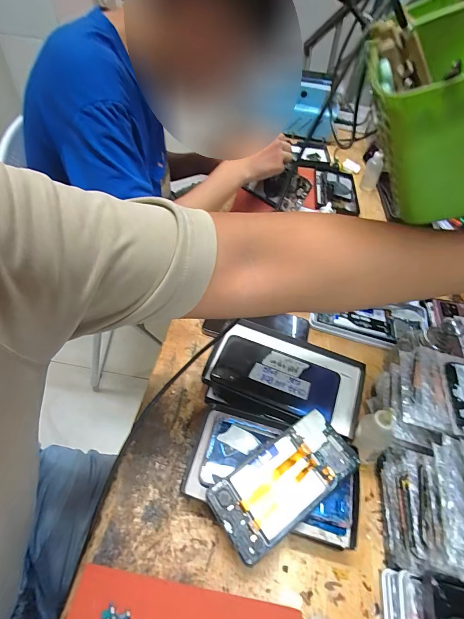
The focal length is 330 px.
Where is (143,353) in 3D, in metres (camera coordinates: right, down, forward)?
(-0.318, 0.157, 1.191)

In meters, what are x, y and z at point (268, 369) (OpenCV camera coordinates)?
(0.046, 0.076, 0.417)

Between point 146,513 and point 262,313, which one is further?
point 146,513

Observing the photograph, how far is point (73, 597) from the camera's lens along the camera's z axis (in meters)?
0.292

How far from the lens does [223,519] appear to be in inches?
12.19

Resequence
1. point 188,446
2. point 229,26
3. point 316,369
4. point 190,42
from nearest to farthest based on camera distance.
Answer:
point 188,446 → point 316,369 → point 229,26 → point 190,42

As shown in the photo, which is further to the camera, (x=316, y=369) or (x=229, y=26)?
(x=229, y=26)

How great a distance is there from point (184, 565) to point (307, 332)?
1.050 feet

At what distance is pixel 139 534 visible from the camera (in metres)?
0.327

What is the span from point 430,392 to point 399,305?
0.771 feet

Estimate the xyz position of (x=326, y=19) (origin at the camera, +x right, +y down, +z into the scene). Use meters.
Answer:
(0.361, -1.101, 1.253)

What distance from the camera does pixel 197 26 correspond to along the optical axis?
737 mm

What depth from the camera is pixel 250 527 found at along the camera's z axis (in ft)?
1.009

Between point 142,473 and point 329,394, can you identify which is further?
point 329,394

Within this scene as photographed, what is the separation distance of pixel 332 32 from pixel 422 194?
4.197ft

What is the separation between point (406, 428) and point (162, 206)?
12.70 inches

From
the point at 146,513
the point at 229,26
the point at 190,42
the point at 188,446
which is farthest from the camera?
the point at 190,42

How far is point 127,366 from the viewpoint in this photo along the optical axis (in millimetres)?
1184

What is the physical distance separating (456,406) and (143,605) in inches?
13.15

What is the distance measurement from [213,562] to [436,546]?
0.197 meters

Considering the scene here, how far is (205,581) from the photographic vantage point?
308 mm

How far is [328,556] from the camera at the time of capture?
33.0 centimetres

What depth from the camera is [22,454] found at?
27.9cm
